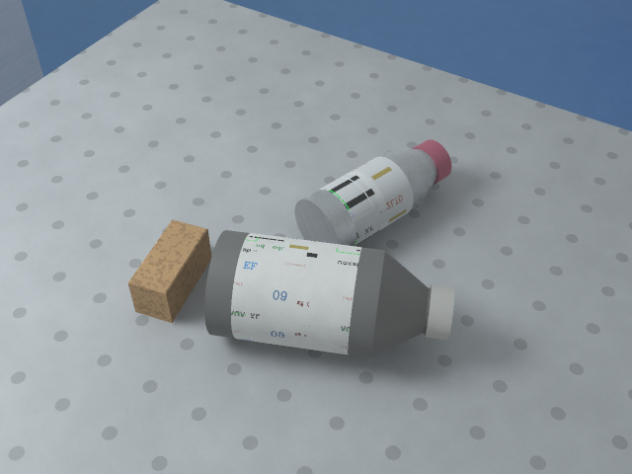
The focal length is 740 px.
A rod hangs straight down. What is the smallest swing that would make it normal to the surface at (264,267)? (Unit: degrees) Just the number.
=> 17
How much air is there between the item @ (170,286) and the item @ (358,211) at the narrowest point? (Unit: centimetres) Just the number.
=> 5.9
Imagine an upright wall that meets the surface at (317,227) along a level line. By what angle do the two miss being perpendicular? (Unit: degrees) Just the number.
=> 90
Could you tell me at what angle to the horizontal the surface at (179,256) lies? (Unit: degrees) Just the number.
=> 0
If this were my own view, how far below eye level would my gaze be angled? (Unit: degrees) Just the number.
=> 46
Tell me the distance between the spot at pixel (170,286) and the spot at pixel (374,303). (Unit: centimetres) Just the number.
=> 12.4
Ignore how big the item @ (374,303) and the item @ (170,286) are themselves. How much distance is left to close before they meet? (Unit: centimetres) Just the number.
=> 2.1
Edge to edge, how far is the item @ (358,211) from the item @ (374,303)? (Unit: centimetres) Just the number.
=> 1.6
